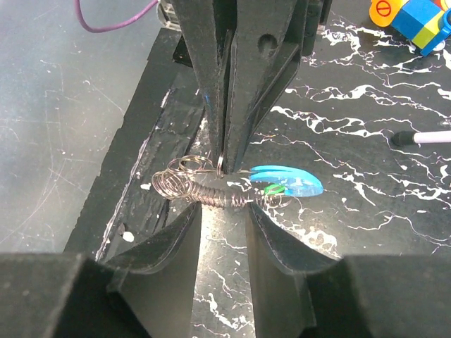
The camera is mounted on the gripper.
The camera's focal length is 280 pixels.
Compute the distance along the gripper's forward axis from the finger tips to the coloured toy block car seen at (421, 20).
About 0.299 m along the axis.
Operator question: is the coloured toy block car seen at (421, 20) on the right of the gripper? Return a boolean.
true
